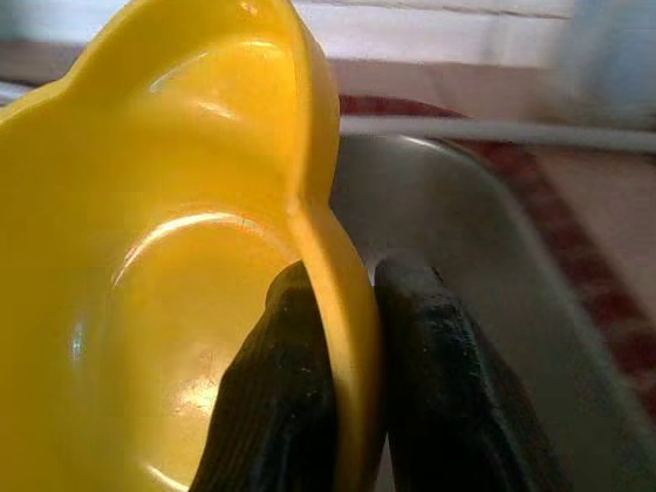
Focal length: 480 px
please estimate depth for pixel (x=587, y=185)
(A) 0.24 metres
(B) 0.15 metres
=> A
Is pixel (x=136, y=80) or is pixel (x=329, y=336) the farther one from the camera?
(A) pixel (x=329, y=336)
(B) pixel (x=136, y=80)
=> B
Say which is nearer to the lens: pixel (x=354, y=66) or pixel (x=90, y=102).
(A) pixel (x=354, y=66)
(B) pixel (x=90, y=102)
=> B
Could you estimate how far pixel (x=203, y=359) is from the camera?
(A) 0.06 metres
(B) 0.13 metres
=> B
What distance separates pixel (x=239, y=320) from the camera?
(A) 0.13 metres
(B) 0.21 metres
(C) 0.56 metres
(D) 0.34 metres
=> A
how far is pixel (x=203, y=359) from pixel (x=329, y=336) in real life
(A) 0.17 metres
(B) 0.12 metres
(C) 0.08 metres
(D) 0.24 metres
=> C
